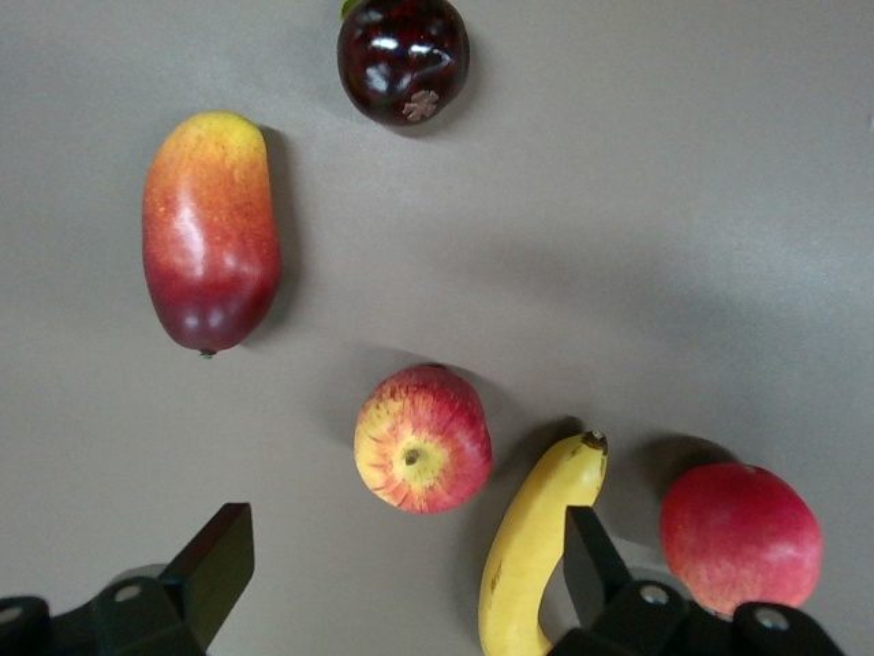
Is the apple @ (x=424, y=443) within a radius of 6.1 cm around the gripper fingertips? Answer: No.
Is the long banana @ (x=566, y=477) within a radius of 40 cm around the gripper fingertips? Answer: Yes.
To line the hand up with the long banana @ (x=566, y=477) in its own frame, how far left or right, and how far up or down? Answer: 7.9 cm right; 2.8 cm down.
